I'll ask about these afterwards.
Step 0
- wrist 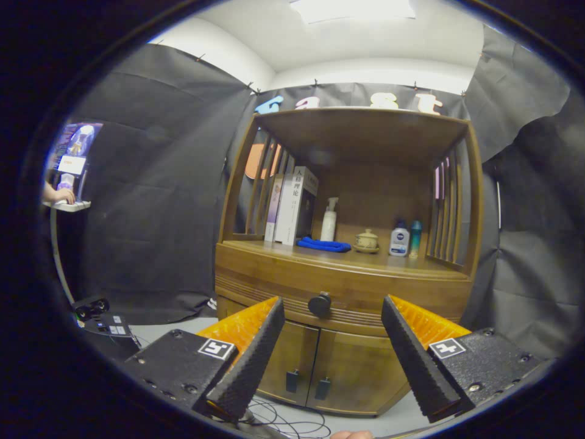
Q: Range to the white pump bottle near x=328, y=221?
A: Roughly 63.8 cm.
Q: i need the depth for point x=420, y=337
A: 6.4 cm or so.
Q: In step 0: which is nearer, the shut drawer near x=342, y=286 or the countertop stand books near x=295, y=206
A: I'd say the shut drawer.
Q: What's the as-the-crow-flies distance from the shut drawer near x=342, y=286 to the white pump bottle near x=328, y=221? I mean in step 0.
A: Roughly 35.5 cm.
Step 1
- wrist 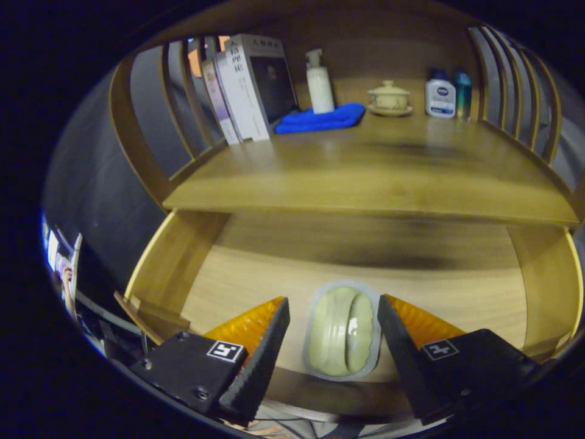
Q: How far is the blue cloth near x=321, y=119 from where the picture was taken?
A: About 26.8 cm.
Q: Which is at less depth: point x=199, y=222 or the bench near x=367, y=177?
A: The bench near x=367, y=177 is closest.
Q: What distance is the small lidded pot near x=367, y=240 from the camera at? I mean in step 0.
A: 56.0 cm or so.
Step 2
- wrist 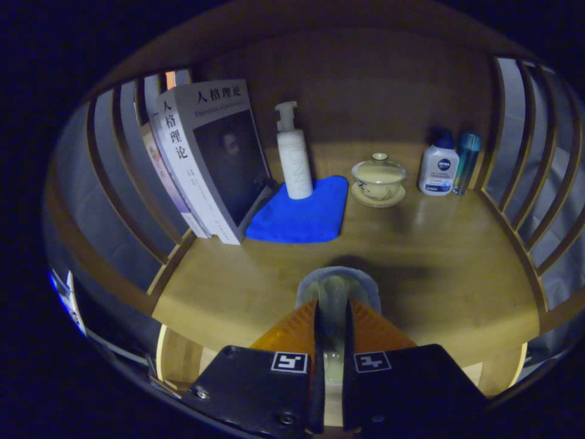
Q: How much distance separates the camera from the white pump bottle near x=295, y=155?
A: Depth: 27.7 cm.
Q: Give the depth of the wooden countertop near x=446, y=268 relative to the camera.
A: That's 16.7 cm.
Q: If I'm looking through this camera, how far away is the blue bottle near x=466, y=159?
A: 21.2 cm, roughly.
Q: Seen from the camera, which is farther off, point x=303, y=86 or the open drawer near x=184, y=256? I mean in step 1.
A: Probably point x=303, y=86.
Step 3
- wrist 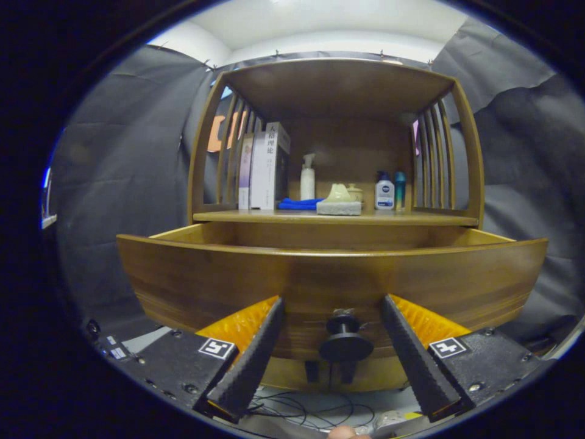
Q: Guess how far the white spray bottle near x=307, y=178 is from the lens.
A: Maybe 57.4 cm.
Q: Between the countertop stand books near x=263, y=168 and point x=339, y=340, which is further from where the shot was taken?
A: The countertop stand books near x=263, y=168 is further away.
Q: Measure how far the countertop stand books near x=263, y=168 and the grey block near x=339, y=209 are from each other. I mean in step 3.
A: It's about 27.4 cm.
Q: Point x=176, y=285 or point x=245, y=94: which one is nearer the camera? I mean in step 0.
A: The nearer one is point x=176, y=285.
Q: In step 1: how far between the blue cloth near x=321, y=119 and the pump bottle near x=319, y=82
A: 11.8 cm
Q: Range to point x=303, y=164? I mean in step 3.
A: 61.7 cm or so.
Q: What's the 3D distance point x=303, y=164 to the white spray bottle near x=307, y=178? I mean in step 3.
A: 8.0 cm or so.
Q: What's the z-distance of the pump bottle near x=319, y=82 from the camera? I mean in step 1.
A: Around 28.1 cm.
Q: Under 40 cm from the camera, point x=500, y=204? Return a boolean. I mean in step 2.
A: true
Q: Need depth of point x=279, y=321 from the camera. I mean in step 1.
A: Roughly 11.4 cm from the viewpoint.
